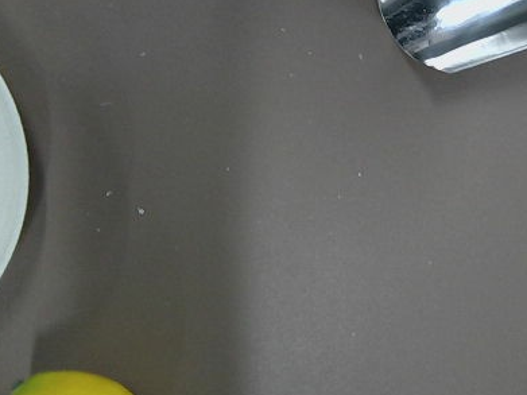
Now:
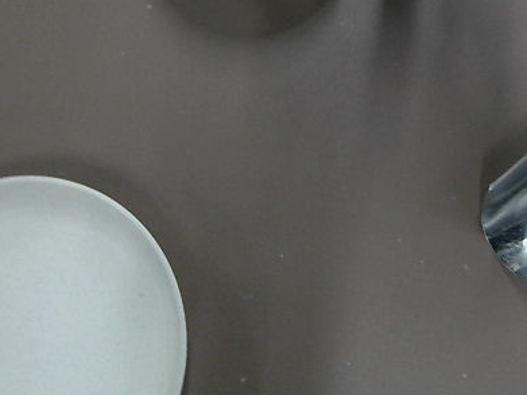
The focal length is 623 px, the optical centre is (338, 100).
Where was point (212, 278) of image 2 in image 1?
[60, 84]
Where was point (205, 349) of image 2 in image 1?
[61, 164]
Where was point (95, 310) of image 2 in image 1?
out of view
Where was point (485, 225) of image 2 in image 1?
[382, 5]
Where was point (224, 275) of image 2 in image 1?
[74, 80]
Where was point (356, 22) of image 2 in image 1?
out of view
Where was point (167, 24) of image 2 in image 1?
out of view
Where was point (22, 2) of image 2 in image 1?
out of view
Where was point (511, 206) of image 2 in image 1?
out of view
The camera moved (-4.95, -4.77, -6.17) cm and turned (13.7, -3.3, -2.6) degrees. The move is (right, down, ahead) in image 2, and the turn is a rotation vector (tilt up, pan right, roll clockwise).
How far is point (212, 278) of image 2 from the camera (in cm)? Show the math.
In image 1: (60, 84)
Lens distortion: small
With the camera's turn undone = (60, 84) rotated by (-13.7, 3.3, 2.6) degrees = (95, 222)
Shift in x = 95 - 212 = -117 px
Pixels from centre = 95 - 338 = -243 px
Depth = (focal length * move right - pixels from centre * move ahead) / shift = (623 * (-4.95) - (-243) * (-6.17)) / (-117) = (-3083.85 - 1499.31) / (-117) = -4583.16 / (-117) = 39.2 cm
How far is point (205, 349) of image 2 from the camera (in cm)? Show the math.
In image 1: (61, 164)
Lens distortion: small
With the camera's turn undone = (61, 164) rotated by (-13.7, 3.3, 2.6) degrees = (84, 305)
Shift in x = 84 - 205 = -121 px
Pixels from centre = 84 - 338 = -254 px
Depth = (focal length * move right - pixels from centre * move ahead) / shift = (623 * (-4.95) - (-254) * (-6.17)) / (-121) = (-3083.85 - 1567.18) / (-121) = -4651.03 / (-121) = 38.4 cm
